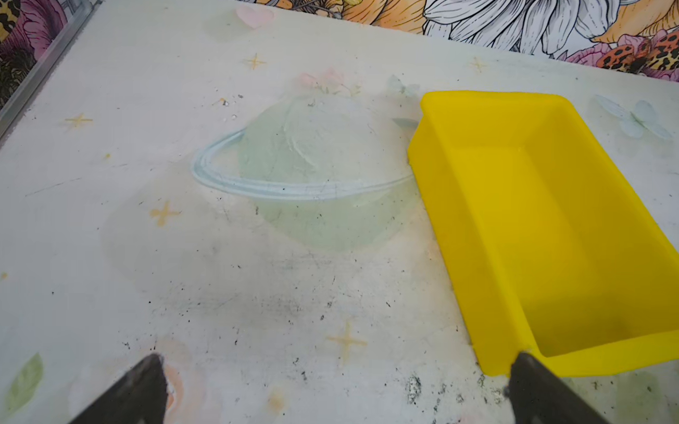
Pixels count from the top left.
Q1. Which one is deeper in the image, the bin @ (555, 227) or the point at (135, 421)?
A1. bin @ (555, 227)

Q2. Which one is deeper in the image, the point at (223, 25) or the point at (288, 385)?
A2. point at (223, 25)

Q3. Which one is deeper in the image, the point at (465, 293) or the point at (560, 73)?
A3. point at (560, 73)

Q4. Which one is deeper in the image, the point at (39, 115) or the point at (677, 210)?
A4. point at (677, 210)

